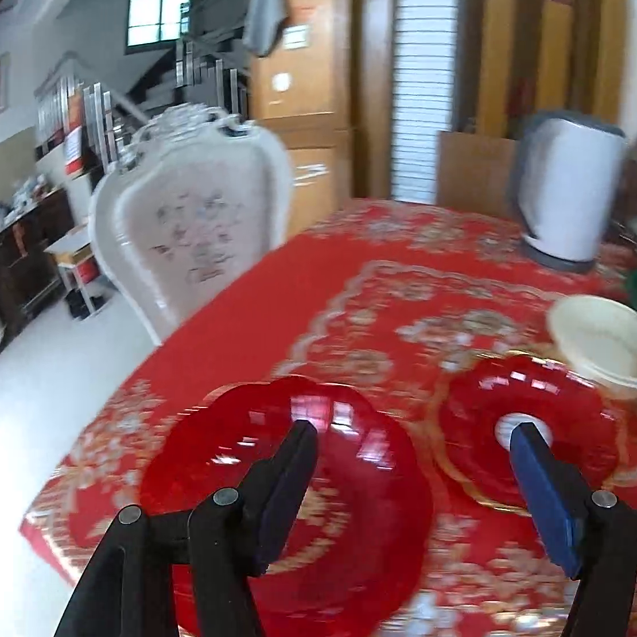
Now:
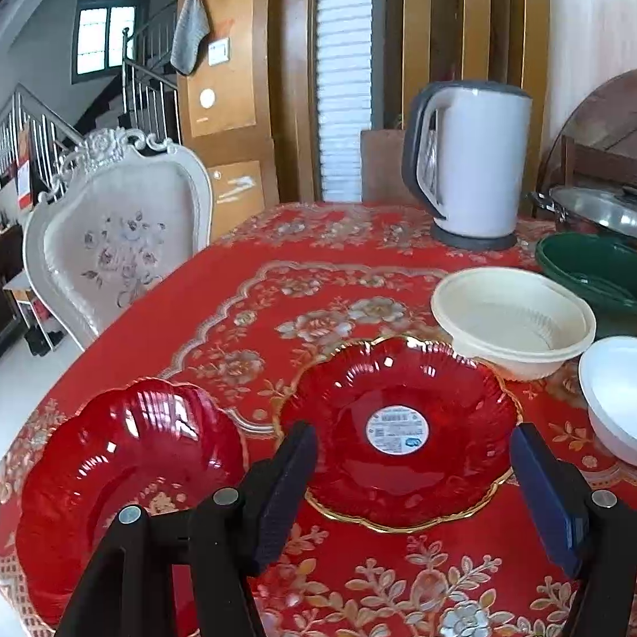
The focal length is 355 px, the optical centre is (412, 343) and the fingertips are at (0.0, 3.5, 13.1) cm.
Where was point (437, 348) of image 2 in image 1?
[557, 367]
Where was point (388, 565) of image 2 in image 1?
[526, 547]
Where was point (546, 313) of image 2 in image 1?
out of view
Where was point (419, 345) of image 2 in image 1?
[542, 362]
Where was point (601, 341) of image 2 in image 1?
out of view
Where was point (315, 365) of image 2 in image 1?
[456, 374]
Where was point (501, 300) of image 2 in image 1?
[605, 330]
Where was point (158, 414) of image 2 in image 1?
[310, 413]
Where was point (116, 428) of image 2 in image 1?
[256, 423]
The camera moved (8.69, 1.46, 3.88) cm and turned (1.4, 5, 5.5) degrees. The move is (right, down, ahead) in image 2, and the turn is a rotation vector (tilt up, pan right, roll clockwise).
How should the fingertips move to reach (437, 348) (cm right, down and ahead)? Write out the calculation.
Match in image 1: (557, 367)
Lens distortion: too large to triangulate
Estimated depth ≈ 27.2 cm
Right of the camera = (x - centre x) * depth / focal length = (437 - 412) * 27.2 / 355 = 1.9 cm
Down from the camera = (y - centre y) * depth / focal length = (348 - 343) * 27.2 / 355 = 0.4 cm
From the fingertips = (right, down, depth) - fingertips = (1.9, 0.4, 27.2) - (0.0, 3.5, 13.1) = (1.9, -3.1, 14.1) cm
Is that point where the fingertips would close? no
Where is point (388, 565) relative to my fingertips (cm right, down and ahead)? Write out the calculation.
Match in image 1: (526, 547)
Lens distortion: too large to triangulate
Estimated depth ≈ 17.1 cm
Right of the camera ≈ -1.4 cm
Down from the camera ≈ 12.5 cm
From the fingertips = (right, down, depth) - fingertips = (-1.4, 12.5, 17.1) - (0.0, 3.5, 13.1) = (-1.4, 9.0, 4.0) cm
Is that point where the fingertips would close? no
